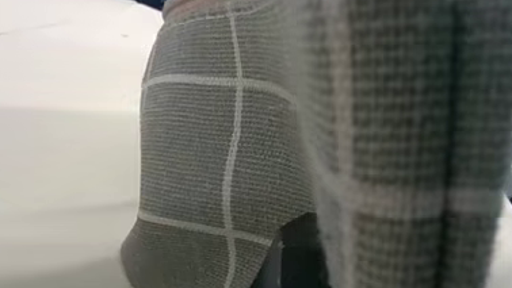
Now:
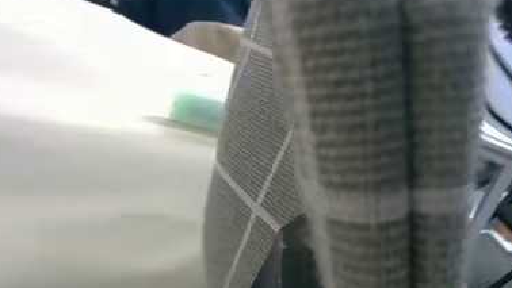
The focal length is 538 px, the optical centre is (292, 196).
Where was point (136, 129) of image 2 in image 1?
hidden
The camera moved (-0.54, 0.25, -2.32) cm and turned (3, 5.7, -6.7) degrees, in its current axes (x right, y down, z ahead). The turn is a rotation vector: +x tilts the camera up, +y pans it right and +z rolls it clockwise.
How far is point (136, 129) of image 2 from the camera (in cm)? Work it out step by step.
Match in image 1: hidden, so can't triangulate
Depth ≈ 37.3 cm
